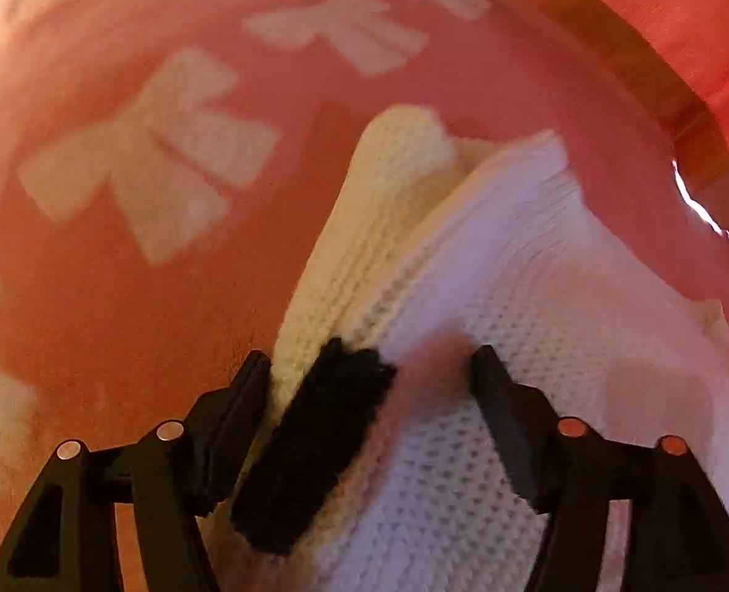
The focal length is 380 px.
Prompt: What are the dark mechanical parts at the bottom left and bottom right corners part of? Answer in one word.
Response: Gripper

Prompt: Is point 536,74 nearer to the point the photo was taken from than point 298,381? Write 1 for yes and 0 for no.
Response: 0

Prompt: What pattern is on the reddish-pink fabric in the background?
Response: It has a print of pale bow shapes.

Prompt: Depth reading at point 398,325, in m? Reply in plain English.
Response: I'd say 0.107 metres.

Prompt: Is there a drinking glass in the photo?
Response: No, there is no drinking glass in view.

